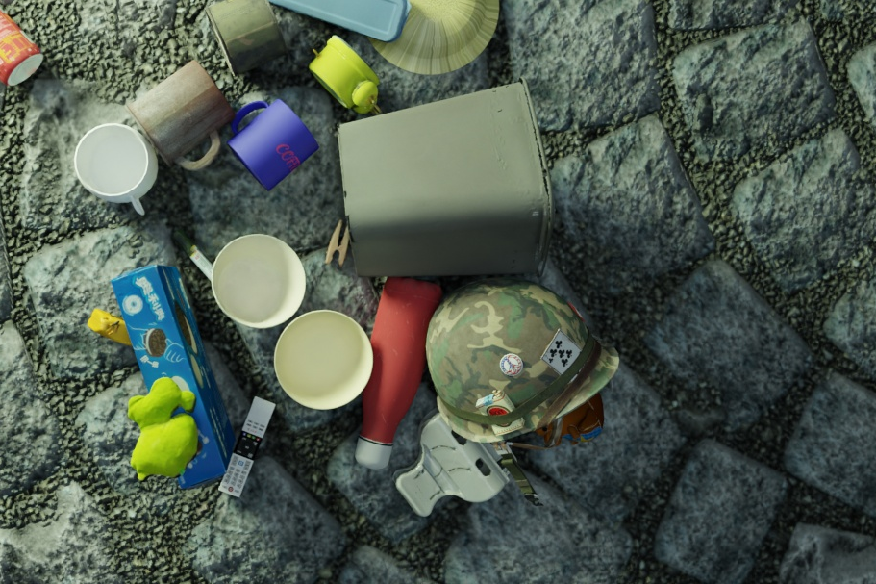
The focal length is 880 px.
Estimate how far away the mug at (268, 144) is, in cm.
109.9
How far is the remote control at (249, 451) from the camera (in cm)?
110.8
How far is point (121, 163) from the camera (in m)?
1.050
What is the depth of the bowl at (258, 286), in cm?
108.1
